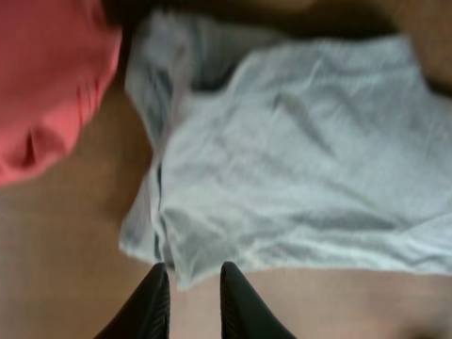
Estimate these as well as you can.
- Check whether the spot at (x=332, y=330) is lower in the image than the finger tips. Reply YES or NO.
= YES.
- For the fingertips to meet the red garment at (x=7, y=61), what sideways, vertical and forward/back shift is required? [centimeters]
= left 5.3, up 6.2, forward 1.9
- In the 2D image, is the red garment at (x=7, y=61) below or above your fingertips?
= Above.
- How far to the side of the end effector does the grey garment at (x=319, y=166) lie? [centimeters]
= right 7.9
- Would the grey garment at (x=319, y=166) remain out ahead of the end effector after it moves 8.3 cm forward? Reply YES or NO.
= YES.
